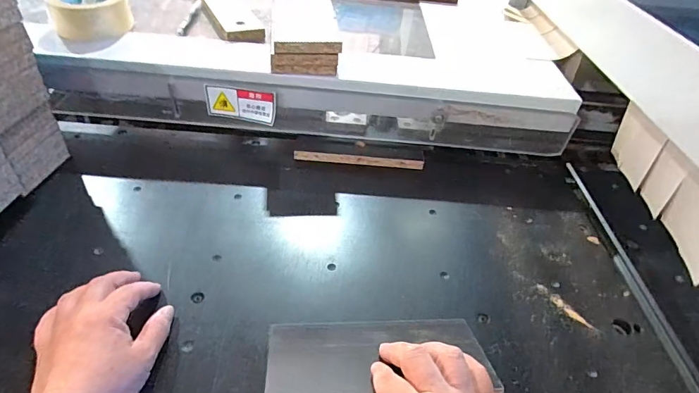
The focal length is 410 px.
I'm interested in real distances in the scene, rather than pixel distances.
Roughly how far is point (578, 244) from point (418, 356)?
0.330 m

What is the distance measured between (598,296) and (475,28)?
0.558 meters

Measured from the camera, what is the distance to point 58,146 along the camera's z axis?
0.575m

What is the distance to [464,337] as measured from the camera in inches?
15.38

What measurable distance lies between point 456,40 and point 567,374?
594 mm

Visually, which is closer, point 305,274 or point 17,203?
point 305,274

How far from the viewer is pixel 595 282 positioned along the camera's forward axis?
486 mm

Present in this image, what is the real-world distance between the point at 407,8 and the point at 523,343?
2.178 feet

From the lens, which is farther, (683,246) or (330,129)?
(330,129)

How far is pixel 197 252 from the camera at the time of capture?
479mm

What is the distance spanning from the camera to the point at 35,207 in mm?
522

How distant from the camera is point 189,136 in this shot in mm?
660

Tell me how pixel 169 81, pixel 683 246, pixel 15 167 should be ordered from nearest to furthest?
pixel 683 246, pixel 15 167, pixel 169 81

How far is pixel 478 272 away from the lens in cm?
48.7

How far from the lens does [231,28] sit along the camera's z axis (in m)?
0.680

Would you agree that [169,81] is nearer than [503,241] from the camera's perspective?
No

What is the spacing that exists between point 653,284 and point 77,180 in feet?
2.493

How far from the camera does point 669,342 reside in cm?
44.1

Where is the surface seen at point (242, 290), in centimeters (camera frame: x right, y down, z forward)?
(-11.5, 10.1, 44.3)

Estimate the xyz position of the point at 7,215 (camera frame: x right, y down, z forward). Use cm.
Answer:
(-41.4, 2.3, 50.1)

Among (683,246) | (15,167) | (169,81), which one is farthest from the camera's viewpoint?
(169,81)

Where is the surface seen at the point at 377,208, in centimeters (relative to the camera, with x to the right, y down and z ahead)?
(3.7, 1.6, 55.4)
